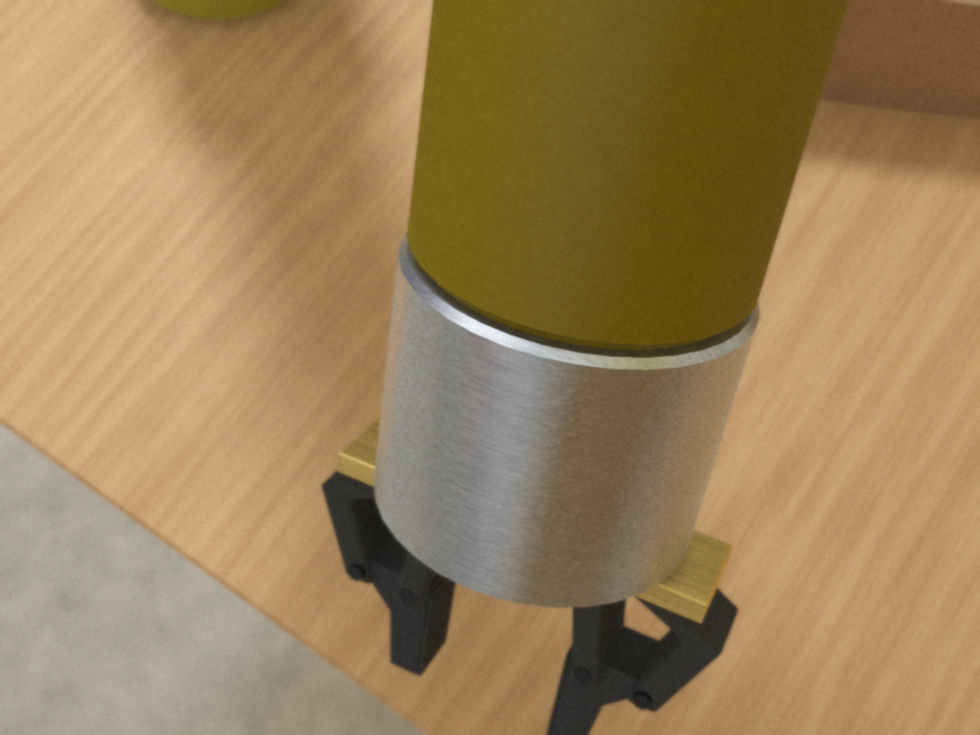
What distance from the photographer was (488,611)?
0.42m

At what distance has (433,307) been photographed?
20.8cm

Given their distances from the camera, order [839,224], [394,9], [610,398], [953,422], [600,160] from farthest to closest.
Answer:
[394,9]
[839,224]
[953,422]
[610,398]
[600,160]

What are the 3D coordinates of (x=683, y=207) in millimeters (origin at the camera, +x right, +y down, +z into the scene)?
(32, -27, 184)

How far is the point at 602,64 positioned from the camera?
171 mm

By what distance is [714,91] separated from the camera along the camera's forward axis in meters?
0.17

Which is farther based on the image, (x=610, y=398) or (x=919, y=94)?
(x=919, y=94)

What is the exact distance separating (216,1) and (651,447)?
1.208ft

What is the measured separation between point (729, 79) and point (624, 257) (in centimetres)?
3.4

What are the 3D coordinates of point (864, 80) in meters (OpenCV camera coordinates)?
(0.163, -0.125, 0.478)

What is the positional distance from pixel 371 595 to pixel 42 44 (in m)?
0.30

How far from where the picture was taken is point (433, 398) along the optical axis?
215mm

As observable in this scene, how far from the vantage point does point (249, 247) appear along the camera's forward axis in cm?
47.2

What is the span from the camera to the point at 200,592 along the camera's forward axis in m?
1.29

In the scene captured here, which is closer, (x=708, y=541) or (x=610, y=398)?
(x=610, y=398)

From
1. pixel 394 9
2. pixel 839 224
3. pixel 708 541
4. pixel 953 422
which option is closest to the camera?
pixel 708 541

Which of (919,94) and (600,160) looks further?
(919,94)

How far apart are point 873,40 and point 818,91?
0.29m

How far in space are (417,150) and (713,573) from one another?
11.5cm

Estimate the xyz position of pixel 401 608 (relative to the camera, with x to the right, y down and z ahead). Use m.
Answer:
(-0.023, 0.063, 0.286)

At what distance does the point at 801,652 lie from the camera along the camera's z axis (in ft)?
1.37

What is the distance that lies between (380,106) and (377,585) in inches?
10.75

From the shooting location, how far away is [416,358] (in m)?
0.22
